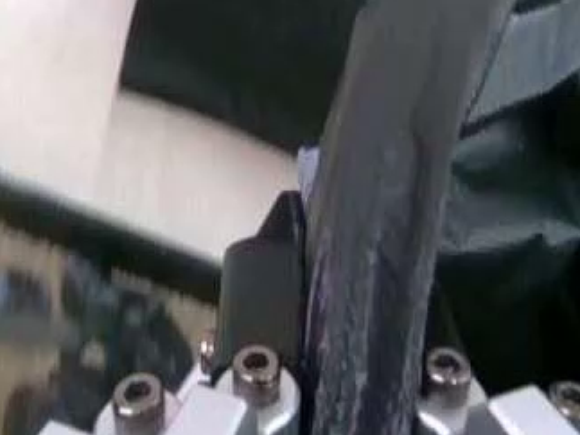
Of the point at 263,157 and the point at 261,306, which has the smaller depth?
The point at 261,306
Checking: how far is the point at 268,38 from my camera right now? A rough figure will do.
Around 16 inches
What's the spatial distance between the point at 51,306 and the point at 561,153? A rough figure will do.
Around 19 inches
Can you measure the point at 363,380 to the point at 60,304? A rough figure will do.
Around 20 inches
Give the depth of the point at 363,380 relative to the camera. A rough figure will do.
Around 3 inches
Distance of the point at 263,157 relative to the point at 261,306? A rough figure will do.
Around 17 inches
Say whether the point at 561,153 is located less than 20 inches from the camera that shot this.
Yes
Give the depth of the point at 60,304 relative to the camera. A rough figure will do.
Around 22 inches
